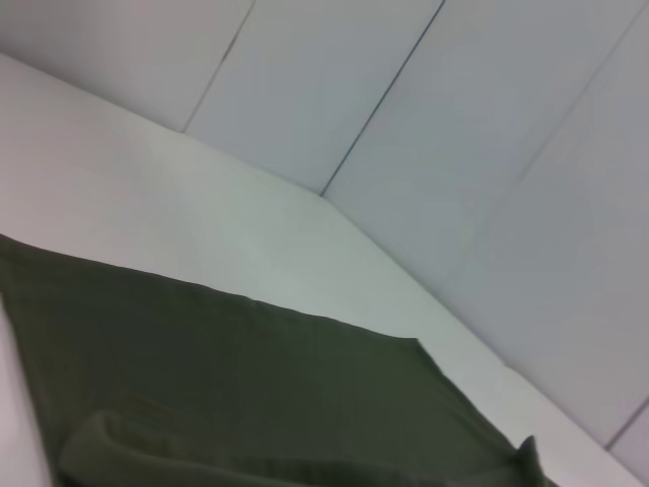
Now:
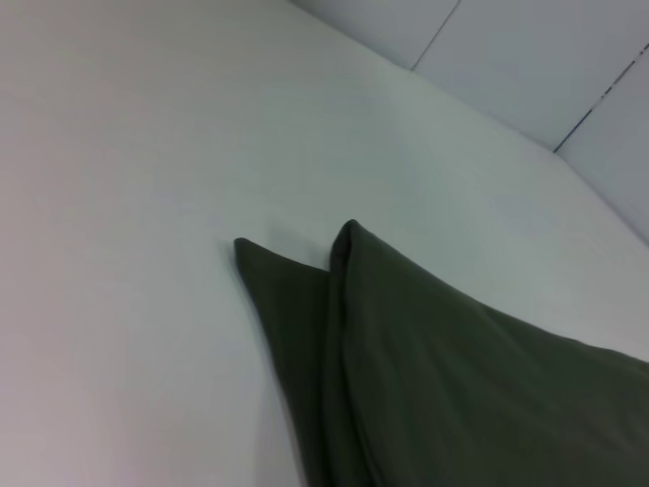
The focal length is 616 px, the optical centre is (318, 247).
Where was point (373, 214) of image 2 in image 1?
[137, 251]
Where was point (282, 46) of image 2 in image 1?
[44, 114]
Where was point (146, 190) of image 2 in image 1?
out of view
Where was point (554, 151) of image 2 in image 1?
[320, 194]
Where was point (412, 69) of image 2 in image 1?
[182, 131]
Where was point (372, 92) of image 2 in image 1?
[140, 152]
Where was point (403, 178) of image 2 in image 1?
[168, 221]
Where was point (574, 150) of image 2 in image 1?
[334, 193]
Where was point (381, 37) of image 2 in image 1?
[148, 103]
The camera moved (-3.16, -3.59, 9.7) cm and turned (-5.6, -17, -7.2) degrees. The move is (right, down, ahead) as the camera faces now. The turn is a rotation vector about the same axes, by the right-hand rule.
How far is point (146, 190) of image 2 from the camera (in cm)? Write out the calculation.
Same point in image 1: out of view, so can't triangulate
Estimated depth ≈ 33.2 cm
